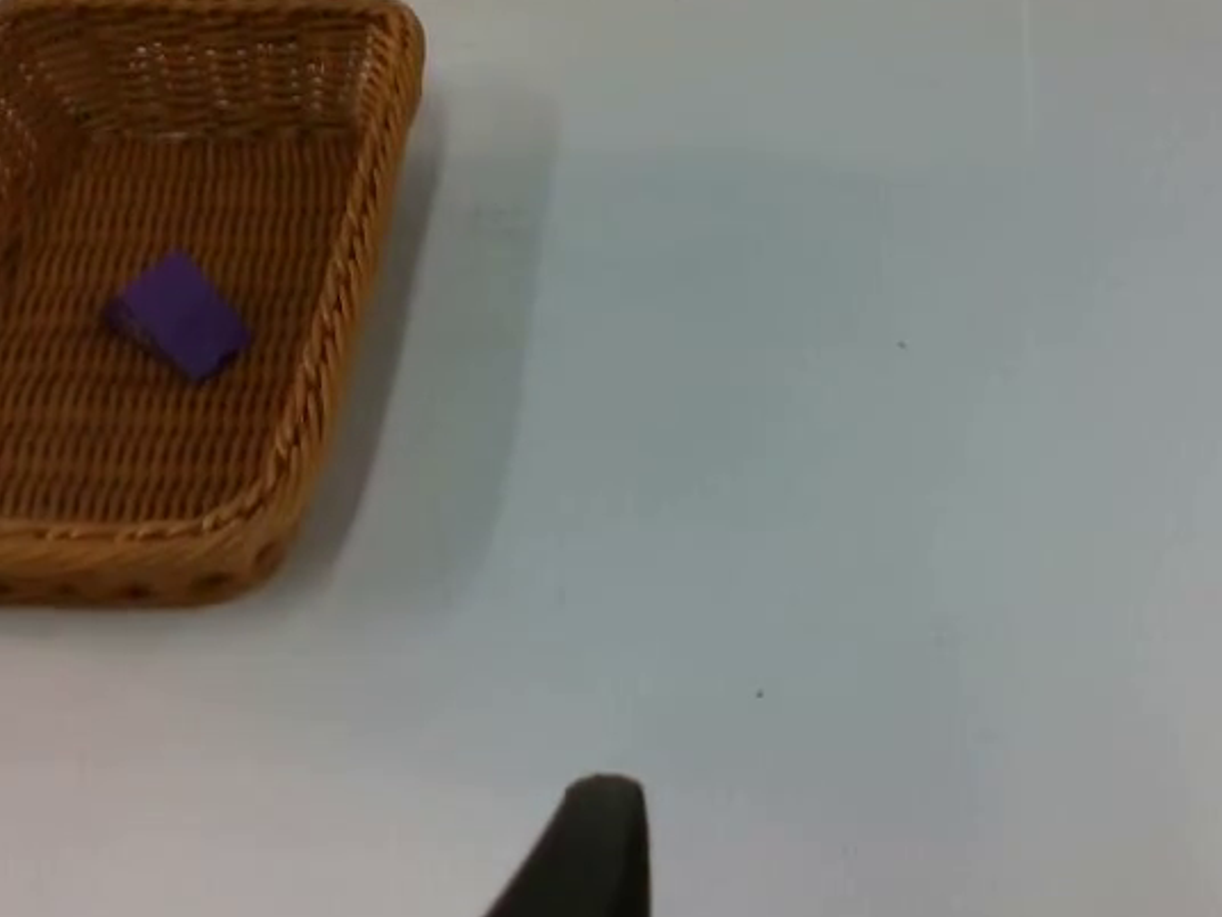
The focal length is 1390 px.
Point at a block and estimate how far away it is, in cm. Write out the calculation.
Location: (178, 318)
Edges: (148, 350), (217, 291)
Size in pixels = √((217 - 148)² + (350 - 291)²) = 91 px
True size ≈ 3.4 cm
Depth = focal length × true size / size in pixels = 1390 × 3.4 / 91 = 51.9 cm
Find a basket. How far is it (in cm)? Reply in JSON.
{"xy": [359, 297], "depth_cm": 49.9}
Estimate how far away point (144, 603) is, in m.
0.465
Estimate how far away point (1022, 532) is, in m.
0.483
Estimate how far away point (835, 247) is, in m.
0.581
